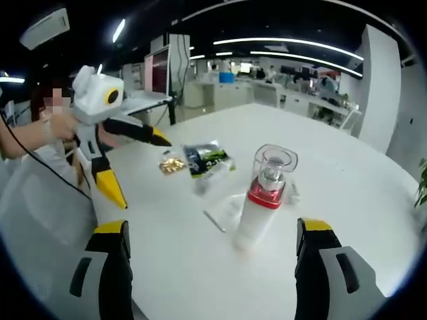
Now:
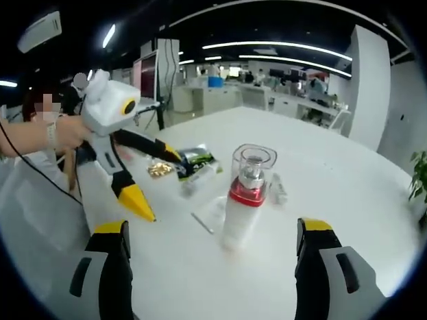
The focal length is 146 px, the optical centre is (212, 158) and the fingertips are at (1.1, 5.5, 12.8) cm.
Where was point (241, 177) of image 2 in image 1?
[261, 178]
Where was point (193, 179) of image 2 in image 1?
[207, 177]
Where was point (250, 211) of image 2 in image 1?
[267, 212]
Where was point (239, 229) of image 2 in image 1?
[254, 229]
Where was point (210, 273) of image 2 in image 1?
[220, 272]
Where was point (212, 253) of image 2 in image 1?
[223, 252]
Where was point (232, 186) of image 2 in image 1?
[251, 186]
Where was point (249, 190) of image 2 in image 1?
[267, 191]
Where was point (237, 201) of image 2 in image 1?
[255, 202]
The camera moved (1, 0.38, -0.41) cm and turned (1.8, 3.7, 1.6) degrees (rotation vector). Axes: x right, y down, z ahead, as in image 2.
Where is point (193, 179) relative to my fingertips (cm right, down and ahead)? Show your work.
Match in image 1: (207, 177)
Lens distortion: small
Corrected for the turn = (207, 177) rotated by (-1.8, -3.7, -1.6) degrees = (198, 182)
Disparity in x = 198 - 193 = 5 px, too small to triangulate
Depth ≈ 30.8 cm
Right of the camera ≈ -4.2 cm
Down from the camera ≈ 4.6 cm
From the fingertips = (right, down, depth) - fingertips = (-4.2, 4.6, 30.8) - (1.1, 5.5, 12.8) = (-5.3, -0.9, 18.0) cm
Would the fingertips close on that exact spot? no
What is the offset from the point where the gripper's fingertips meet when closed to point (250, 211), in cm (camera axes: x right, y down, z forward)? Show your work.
Match in image 1: (267, 212)
Lens distortion: small
Corrected for the turn = (267, 212) rotated by (-1.8, -3.7, -1.6) degrees = (259, 215)
Disparity in x = 259 - 250 = 9 px, too small to triangulate
Depth ≈ 13.8 cm
Right of the camera ≈ 3.8 cm
Down from the camera ≈ 5.4 cm
From the fingertips = (right, down, depth) - fingertips = (3.8, 5.4, 13.8) - (1.1, 5.5, 12.8) = (2.7, -0.1, 1.0) cm
Would the fingertips close on that exact spot? maybe
